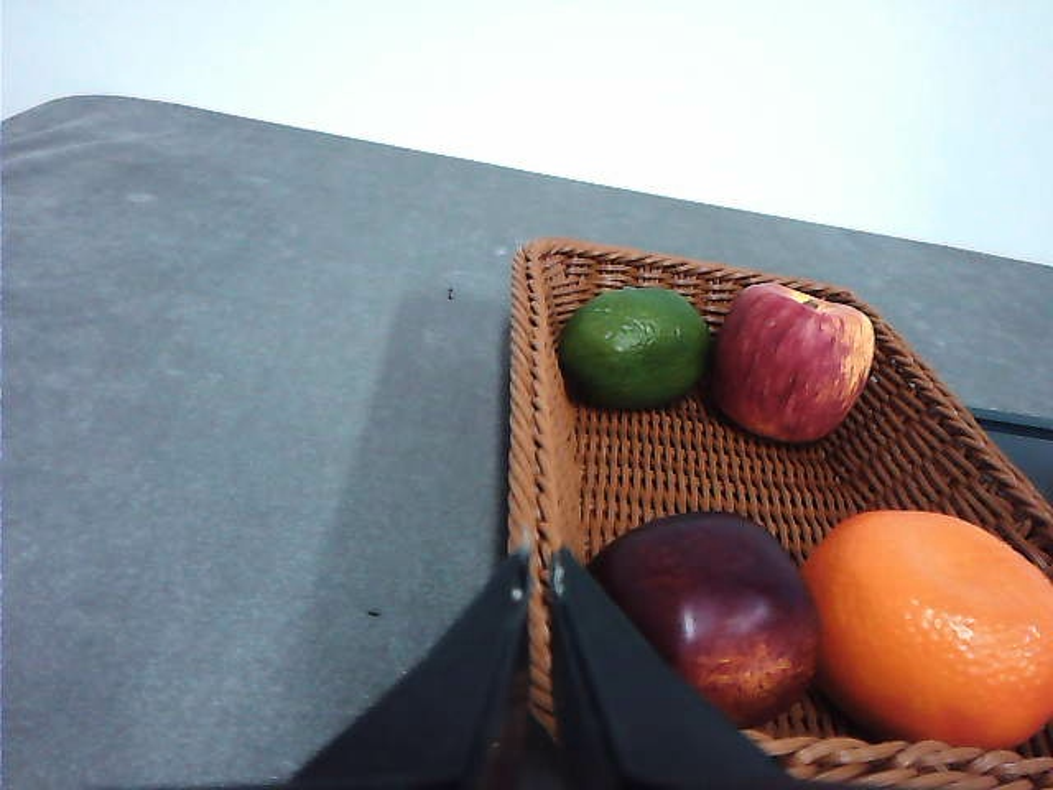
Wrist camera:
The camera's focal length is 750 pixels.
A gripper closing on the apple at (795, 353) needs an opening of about 67 mm.
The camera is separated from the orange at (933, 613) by 209 mm.
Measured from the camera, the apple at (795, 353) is 332 mm away.
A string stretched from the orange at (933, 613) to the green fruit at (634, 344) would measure 166 mm.
